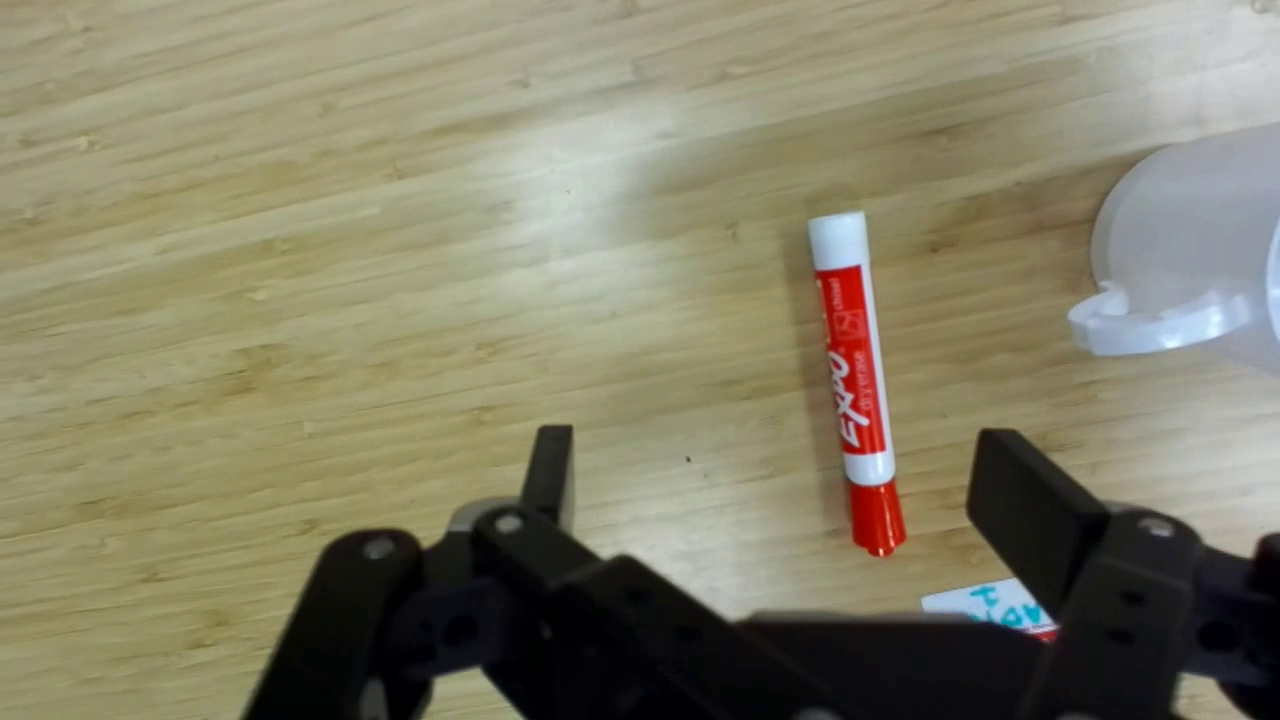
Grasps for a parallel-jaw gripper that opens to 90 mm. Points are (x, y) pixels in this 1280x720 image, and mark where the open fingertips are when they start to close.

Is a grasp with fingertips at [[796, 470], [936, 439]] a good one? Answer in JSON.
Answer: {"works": true}

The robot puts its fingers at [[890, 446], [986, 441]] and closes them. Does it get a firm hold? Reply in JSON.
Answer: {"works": false, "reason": "finger_hits_object"}

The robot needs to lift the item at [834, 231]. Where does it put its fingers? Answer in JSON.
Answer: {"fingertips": [[799, 396], [911, 378]]}

